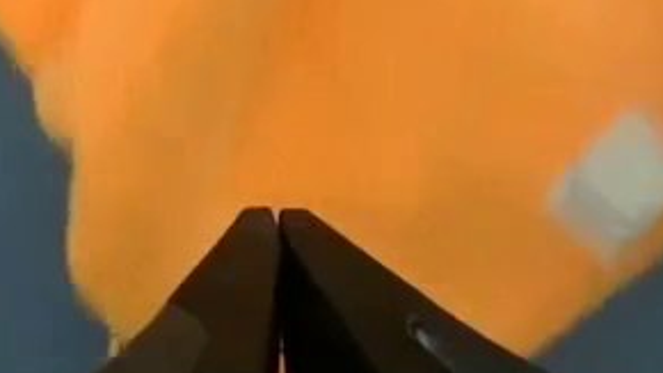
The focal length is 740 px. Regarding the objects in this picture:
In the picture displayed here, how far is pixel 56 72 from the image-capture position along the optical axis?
143 mm

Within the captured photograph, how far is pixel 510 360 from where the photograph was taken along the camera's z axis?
0.069 meters

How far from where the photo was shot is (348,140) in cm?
15.4

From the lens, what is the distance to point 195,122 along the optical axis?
147 millimetres

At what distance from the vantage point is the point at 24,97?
15.5 cm

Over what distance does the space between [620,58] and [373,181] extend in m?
0.055

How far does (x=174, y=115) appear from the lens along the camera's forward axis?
14.5 cm

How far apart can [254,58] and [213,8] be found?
0.013 meters

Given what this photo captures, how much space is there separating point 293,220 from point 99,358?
8.1 centimetres

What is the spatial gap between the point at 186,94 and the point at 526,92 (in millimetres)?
69

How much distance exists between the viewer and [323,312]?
0.260ft

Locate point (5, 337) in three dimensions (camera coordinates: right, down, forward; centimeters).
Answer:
(-7.2, 3.4, 15.8)

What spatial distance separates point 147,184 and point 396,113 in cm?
5.2

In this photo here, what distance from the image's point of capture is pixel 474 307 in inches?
6.21

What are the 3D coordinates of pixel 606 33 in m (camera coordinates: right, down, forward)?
(0.054, -0.031, 0.157)

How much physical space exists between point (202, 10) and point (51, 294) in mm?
71

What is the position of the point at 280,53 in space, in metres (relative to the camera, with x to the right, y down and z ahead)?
(-0.011, -0.027, 0.150)

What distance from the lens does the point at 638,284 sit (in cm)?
17.4
